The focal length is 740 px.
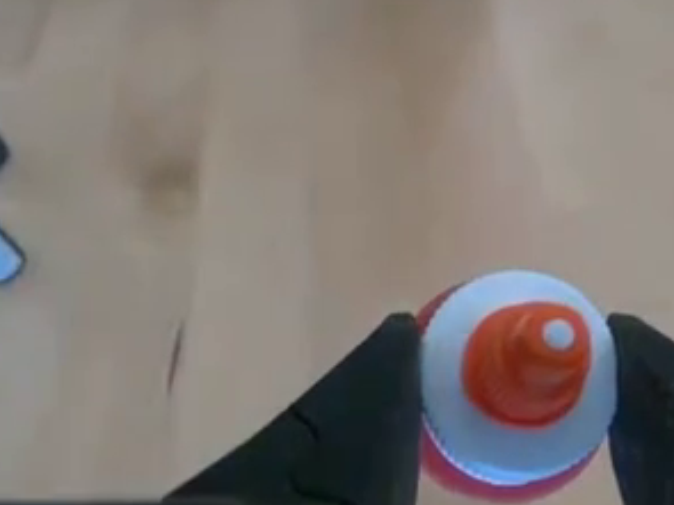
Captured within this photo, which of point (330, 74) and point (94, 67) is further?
point (94, 67)

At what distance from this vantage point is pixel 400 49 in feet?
1.178

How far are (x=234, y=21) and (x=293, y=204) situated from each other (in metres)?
0.134

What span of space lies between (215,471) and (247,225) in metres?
0.253

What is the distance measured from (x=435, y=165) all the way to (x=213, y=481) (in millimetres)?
260

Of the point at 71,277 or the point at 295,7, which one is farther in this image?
the point at 295,7

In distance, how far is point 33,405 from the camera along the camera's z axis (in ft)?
0.937

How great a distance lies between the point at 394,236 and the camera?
295 mm

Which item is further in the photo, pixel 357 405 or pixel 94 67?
pixel 94 67

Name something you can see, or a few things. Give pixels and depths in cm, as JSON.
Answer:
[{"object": "white collar", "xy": [451, 421], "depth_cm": 9.7}, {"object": "orange-red dropper bottle", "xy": [512, 378], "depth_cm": 9.3}]

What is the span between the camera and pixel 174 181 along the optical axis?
33.6cm

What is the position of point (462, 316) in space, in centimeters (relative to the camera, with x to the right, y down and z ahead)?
(1.7, 0.9, 9.9)

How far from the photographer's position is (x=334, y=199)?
0.312 m

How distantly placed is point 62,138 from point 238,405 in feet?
0.570

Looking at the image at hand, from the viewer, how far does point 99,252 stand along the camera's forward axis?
0.321 m

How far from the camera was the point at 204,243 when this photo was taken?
31.3 cm

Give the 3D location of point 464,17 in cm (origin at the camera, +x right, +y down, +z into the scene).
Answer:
(6.5, -11.9, 36.5)

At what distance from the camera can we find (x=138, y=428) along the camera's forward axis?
27.1cm
